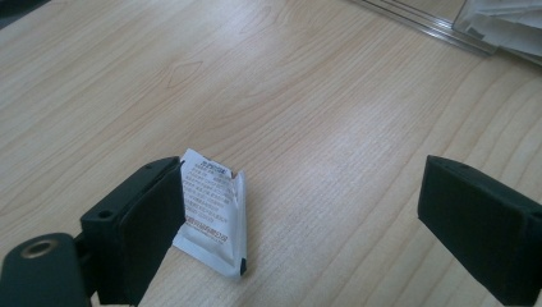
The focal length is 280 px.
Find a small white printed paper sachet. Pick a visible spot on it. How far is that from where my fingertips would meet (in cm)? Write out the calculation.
Where the fingertips would meet: at (296, 169), depth ≈ 11.2 cm
Small white printed paper sachet: at (211, 236), depth ≈ 13.3 cm
Ahead = object depth − fingertip depth = 13.3 − 11.2 = 2.1 cm
Right of the fingertips ≈ -3.9 cm
Down from the fingertips ≈ 3.3 cm
Total distance = √(ahead² + right² + down²) = √(2.1² + (-3.9)² + 3.3²) = 5.5 cm
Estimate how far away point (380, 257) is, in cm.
12.8
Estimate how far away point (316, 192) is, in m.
0.15
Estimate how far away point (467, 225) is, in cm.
7.6
